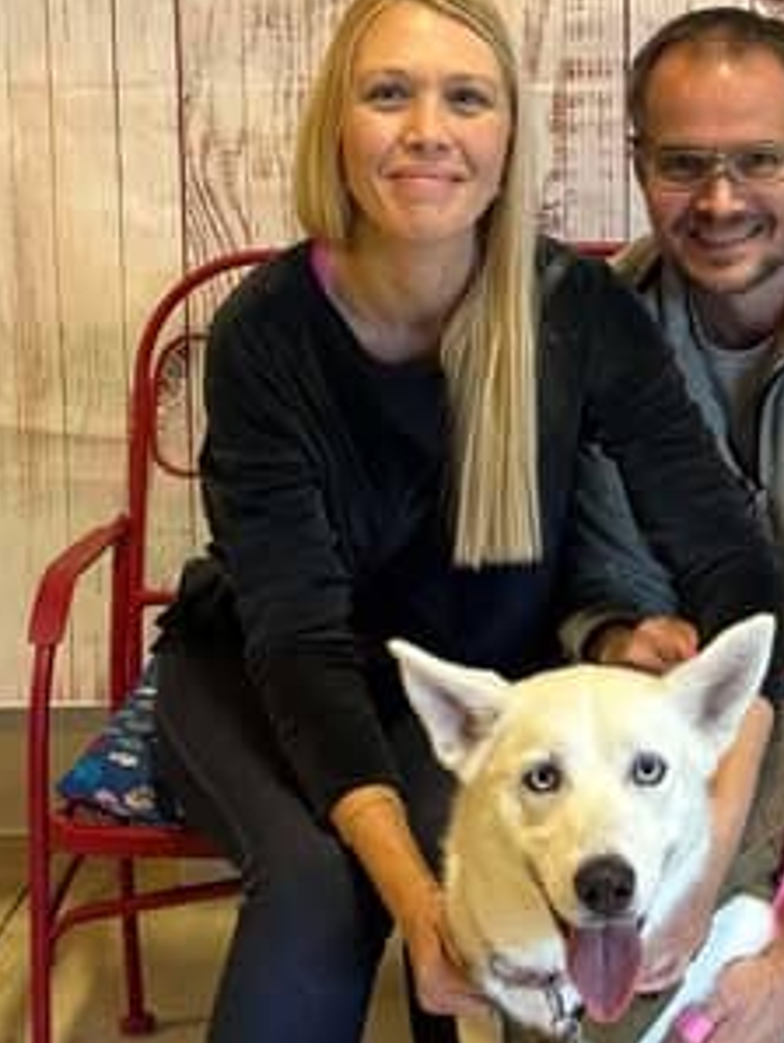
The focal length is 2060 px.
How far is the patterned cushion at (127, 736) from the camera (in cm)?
211.1
